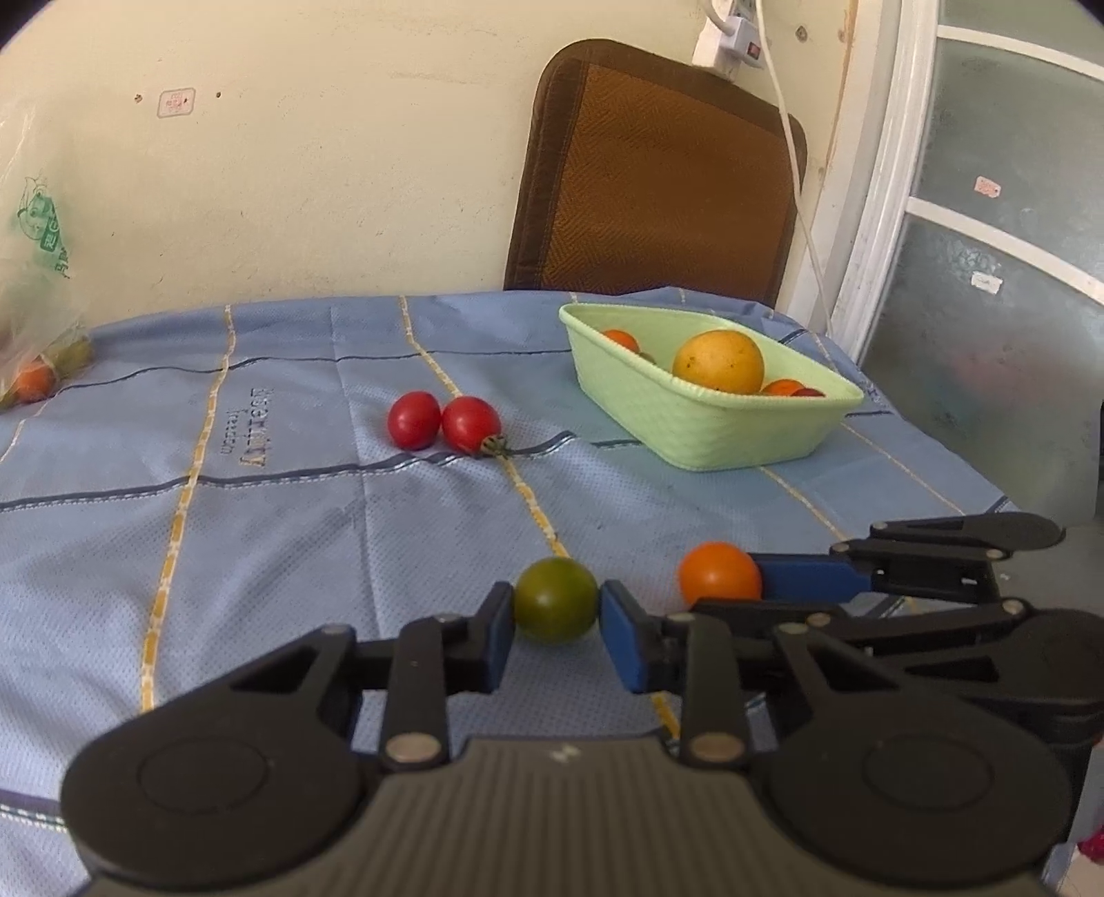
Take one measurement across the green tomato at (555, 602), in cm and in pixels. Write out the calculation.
Real span ≈ 2.7 cm
Edges: (554, 644), (557, 556)
Apparent span = √((557 - 554)² + (644 - 556)²) = 88 px
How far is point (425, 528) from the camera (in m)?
0.201
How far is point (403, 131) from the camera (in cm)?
35.0
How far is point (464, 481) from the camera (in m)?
0.232
